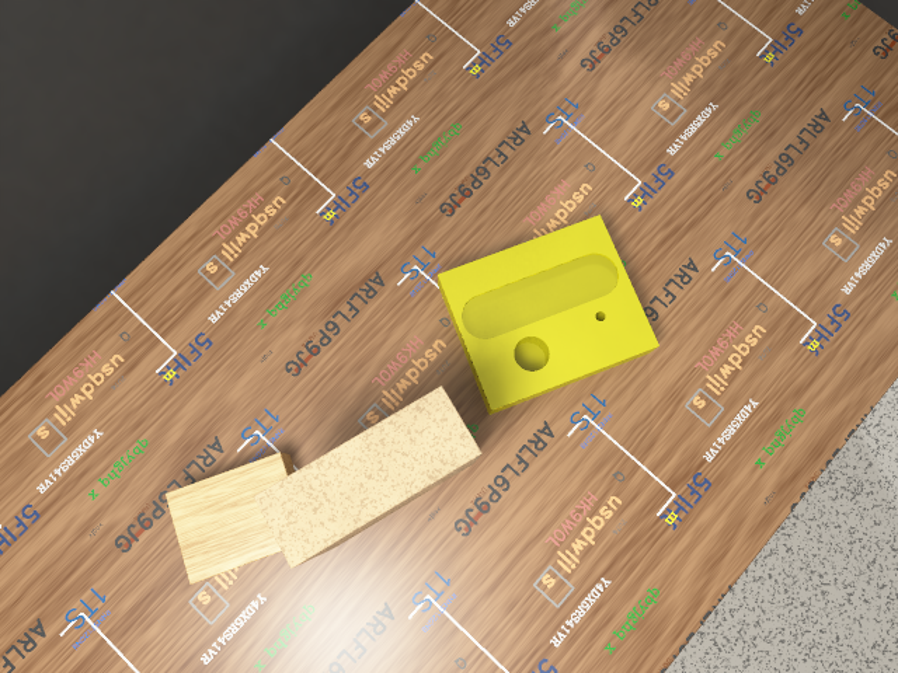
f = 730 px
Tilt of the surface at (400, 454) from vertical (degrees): 90°
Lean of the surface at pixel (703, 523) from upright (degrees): 90°
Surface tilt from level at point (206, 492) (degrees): 0°
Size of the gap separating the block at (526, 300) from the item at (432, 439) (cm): 4.7 centimeters
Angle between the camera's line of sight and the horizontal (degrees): 78°
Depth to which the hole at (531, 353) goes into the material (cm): 3.8 centimeters
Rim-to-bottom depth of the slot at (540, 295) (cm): 0.6 centimeters
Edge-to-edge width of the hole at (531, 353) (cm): 4.1 centimeters
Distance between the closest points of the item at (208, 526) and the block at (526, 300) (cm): 23.7 centimeters
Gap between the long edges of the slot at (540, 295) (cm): 5.4 centimeters
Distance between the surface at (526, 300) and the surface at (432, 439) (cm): 28.8 centimeters
